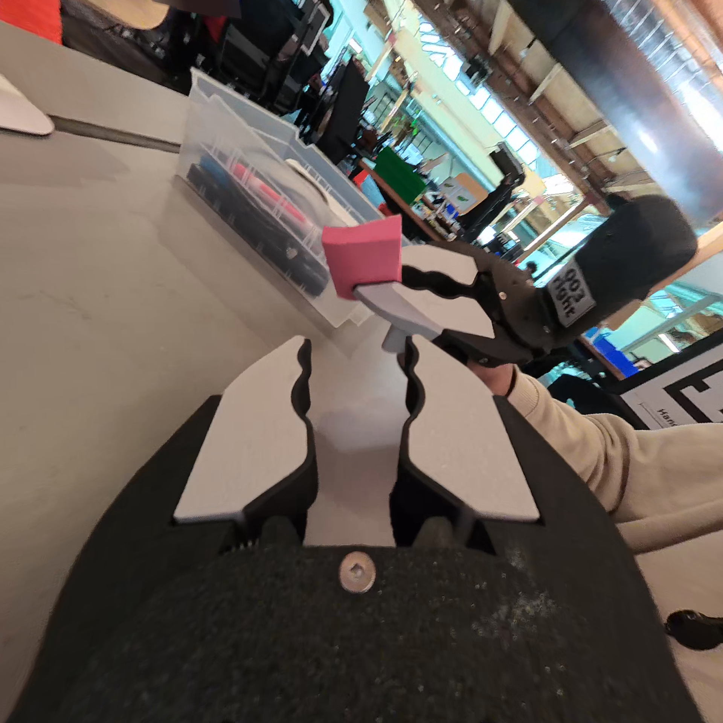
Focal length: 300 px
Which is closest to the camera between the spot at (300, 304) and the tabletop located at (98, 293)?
the tabletop located at (98, 293)
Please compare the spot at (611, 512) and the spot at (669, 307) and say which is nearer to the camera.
the spot at (611, 512)
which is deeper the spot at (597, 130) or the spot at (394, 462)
the spot at (597, 130)
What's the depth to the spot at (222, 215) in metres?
about 0.363 m
